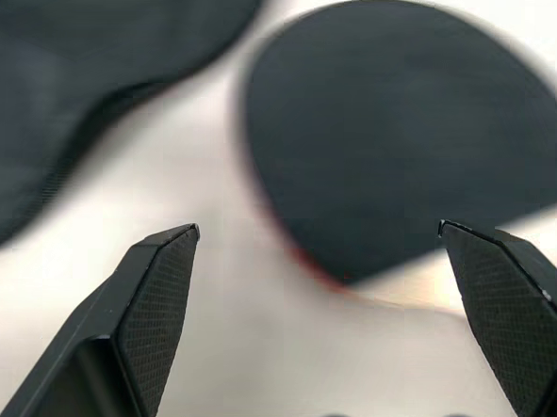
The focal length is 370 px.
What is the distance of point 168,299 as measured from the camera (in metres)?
0.08

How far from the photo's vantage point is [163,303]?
0.246ft

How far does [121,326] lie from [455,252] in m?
0.08

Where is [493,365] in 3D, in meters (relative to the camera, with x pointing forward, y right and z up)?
(0.077, 0.045, -0.033)

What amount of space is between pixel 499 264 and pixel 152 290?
0.227 ft

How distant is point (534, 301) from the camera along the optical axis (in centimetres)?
6.5

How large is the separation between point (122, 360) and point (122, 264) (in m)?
0.02

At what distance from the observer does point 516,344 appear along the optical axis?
7.0 centimetres

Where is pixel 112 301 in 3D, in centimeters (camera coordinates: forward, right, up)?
(6.3, -2.8, -1.6)

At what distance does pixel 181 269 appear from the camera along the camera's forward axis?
0.09 meters

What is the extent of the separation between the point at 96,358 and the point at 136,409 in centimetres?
1.4

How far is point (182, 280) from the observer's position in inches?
3.48

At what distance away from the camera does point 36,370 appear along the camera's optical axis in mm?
54

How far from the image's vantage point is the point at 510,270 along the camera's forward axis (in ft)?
0.24

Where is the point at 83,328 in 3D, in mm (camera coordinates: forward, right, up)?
(59, -31, -19)

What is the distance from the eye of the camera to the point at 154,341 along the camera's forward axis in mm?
70
